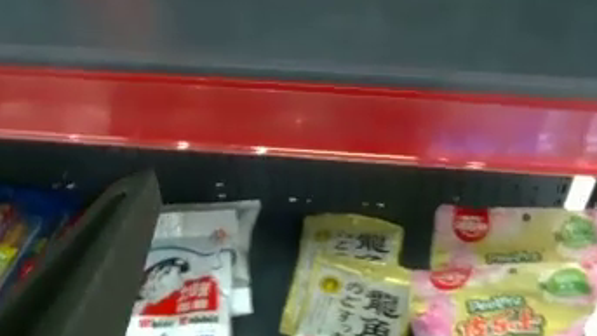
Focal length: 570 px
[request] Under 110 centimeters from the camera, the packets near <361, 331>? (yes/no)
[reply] yes
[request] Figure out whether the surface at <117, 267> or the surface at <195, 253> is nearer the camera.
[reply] the surface at <117, 267>
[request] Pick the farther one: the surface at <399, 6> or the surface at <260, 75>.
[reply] the surface at <399, 6>
